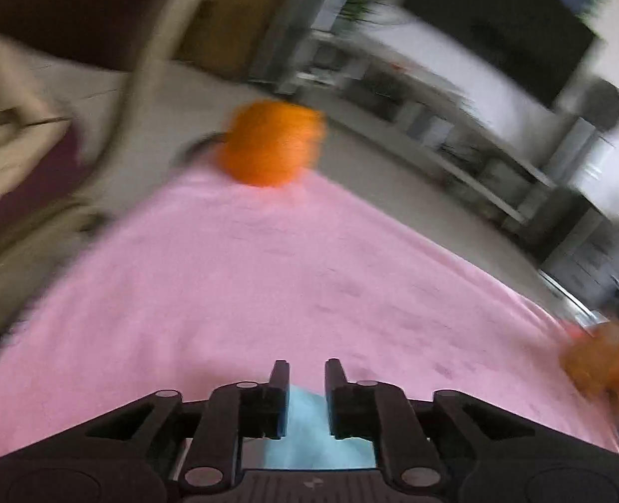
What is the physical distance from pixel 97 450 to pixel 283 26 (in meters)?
2.258

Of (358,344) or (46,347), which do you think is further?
(358,344)

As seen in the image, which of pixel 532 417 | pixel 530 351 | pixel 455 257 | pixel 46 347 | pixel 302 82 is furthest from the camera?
pixel 302 82

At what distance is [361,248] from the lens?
391 millimetres

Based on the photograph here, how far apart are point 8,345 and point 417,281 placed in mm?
379

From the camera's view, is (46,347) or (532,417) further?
(532,417)

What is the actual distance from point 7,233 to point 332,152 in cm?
169.4

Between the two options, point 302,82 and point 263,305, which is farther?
point 302,82

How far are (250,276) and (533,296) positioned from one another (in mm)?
1903

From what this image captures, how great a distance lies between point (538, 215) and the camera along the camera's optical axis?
2.082 metres

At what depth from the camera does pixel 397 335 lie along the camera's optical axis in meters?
0.312

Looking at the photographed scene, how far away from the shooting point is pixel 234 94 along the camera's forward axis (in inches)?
73.23

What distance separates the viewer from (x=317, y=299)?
0.300 metres

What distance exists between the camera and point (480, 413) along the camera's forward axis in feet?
0.259

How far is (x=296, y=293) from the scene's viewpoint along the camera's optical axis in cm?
29.5

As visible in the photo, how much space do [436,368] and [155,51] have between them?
14.82 inches

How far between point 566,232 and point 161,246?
2402 millimetres

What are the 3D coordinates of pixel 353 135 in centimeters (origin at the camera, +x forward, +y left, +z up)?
(215.9, -26.2, 70.1)

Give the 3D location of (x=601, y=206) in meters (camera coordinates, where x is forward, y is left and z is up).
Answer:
(2.027, -2.059, 0.366)

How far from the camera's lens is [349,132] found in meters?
2.161

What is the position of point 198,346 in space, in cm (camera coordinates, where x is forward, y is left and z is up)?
(21.6, 6.8, -5.7)

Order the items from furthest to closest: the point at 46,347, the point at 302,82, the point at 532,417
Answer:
the point at 302,82 > the point at 532,417 > the point at 46,347

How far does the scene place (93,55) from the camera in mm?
271
